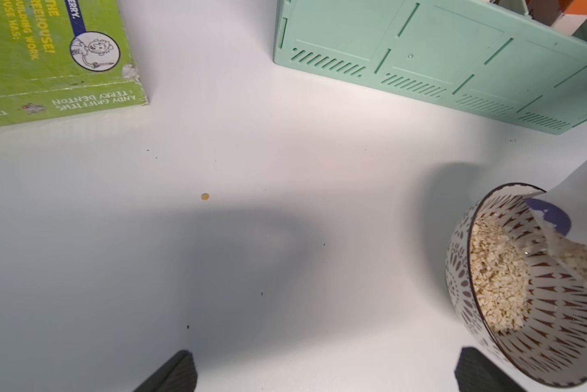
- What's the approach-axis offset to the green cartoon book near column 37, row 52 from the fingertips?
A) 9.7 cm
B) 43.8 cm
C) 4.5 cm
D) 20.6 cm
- A) 9.7 cm
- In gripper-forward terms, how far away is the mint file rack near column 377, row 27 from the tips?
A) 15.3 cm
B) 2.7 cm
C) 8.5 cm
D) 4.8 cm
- A) 15.3 cm
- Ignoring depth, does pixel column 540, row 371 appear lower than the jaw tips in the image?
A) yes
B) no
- A) yes
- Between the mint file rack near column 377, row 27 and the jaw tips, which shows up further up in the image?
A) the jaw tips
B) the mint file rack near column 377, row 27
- B) the mint file rack near column 377, row 27
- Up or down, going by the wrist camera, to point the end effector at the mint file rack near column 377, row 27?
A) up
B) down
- A) up
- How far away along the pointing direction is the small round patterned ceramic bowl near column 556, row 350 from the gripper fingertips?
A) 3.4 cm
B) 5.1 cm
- B) 5.1 cm
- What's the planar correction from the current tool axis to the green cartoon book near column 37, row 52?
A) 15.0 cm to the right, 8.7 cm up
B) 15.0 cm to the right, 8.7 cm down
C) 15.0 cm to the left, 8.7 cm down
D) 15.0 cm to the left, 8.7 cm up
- D) 15.0 cm to the left, 8.7 cm up
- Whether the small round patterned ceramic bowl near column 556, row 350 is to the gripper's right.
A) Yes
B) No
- A) Yes
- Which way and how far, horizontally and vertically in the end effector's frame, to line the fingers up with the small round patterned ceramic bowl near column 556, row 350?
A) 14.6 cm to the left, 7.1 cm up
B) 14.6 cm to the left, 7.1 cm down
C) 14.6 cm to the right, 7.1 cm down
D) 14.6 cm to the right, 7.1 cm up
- C) 14.6 cm to the right, 7.1 cm down
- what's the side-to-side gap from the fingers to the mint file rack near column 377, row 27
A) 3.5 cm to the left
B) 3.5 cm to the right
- B) 3.5 cm to the right
